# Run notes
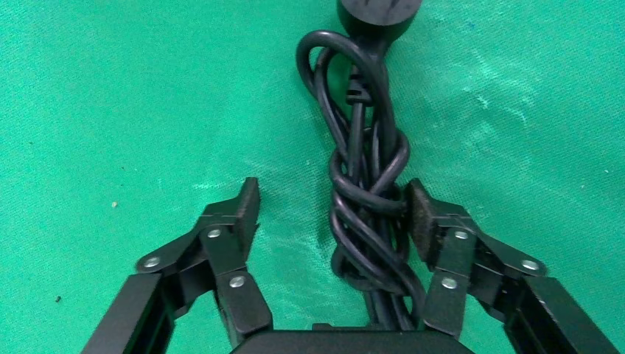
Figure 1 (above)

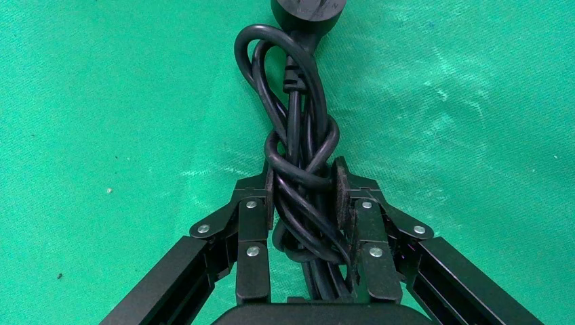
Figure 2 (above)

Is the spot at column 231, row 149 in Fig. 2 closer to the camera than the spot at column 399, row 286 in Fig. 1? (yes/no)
no

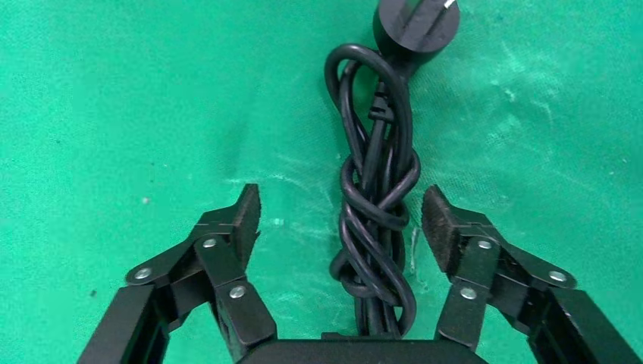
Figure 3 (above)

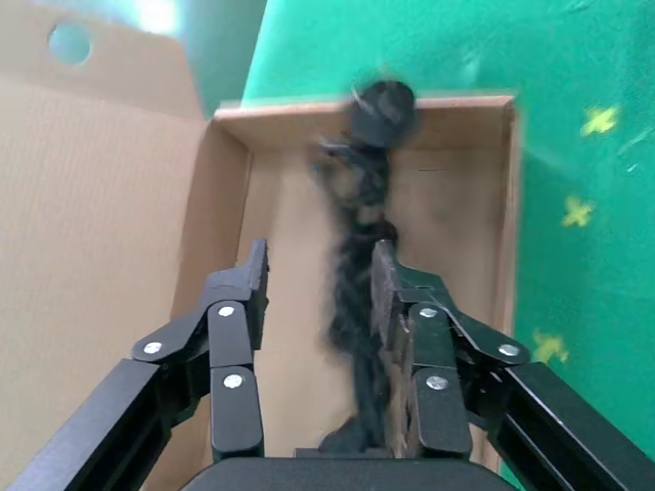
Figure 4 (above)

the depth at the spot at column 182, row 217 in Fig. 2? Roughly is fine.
0.17 meters

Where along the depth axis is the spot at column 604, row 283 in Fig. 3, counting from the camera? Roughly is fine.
0.17 meters

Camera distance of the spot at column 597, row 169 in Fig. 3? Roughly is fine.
0.16 meters

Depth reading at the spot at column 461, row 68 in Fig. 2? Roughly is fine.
0.15 meters

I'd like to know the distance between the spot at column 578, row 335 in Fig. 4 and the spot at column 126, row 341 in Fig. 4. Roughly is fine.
0.23 meters

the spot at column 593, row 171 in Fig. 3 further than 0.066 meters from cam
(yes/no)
yes

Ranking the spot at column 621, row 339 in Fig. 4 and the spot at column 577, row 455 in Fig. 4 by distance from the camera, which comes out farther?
the spot at column 621, row 339 in Fig. 4

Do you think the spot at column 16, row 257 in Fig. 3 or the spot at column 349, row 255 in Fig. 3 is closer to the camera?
the spot at column 349, row 255 in Fig. 3

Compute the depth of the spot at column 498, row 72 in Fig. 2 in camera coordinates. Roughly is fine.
0.15 meters

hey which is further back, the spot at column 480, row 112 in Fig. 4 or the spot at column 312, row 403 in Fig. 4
the spot at column 312, row 403 in Fig. 4

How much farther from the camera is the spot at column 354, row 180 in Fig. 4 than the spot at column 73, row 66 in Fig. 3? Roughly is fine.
0.07 meters

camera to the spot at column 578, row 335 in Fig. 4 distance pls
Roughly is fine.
0.22 meters

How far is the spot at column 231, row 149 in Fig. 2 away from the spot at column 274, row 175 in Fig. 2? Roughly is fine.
0.04 meters

